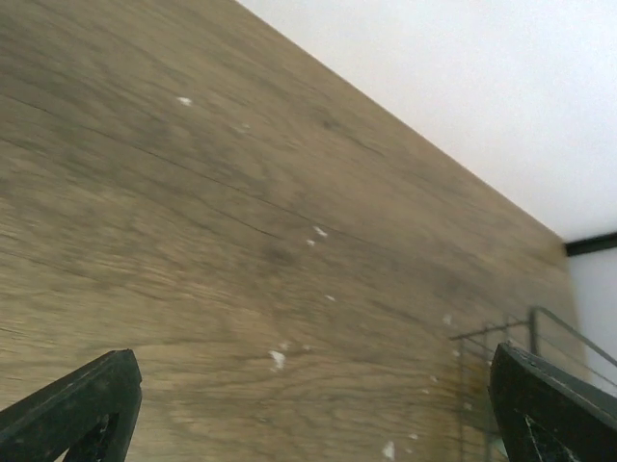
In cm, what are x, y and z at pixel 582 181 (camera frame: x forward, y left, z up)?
(68.3, -49.4, 9.7)

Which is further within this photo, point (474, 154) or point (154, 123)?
point (474, 154)

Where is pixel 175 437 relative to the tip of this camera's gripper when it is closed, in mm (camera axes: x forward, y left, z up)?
(169, 97, -109)

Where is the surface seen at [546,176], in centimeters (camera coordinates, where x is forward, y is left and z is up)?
(68.0, -42.5, 10.5)

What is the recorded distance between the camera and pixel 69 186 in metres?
0.266

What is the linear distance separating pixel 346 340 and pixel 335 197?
0.159 metres

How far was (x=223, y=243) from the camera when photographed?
0.330 metres

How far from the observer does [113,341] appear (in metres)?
0.256

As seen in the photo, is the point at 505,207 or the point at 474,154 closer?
the point at 474,154

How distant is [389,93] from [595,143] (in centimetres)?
34.6

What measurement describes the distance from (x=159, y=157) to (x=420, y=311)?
0.351 metres

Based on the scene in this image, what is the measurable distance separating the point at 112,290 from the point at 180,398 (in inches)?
3.66

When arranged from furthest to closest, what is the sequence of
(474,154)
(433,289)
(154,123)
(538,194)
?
(538,194)
(474,154)
(433,289)
(154,123)

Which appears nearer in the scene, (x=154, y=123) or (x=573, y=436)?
(x=573, y=436)

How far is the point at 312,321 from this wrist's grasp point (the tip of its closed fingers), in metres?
0.277

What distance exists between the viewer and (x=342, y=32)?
45.1cm

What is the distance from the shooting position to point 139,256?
0.283 metres

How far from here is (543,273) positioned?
0.762 metres

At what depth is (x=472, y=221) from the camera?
632 millimetres

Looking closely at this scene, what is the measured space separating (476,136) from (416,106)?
0.123m

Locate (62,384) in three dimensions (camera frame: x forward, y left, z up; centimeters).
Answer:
(7.2, 4.9, -2.9)

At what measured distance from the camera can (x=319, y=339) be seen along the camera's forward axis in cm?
36.7

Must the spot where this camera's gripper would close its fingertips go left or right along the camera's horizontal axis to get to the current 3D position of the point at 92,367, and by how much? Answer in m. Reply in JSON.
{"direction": "left", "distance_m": 0.048}

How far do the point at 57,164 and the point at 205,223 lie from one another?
115 mm

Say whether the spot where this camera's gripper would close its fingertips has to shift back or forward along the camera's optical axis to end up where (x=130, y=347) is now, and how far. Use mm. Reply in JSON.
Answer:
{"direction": "forward", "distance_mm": 167}

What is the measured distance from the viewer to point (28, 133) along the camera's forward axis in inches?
10.18

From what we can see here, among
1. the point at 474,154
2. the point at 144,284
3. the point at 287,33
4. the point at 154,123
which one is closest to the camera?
the point at 144,284
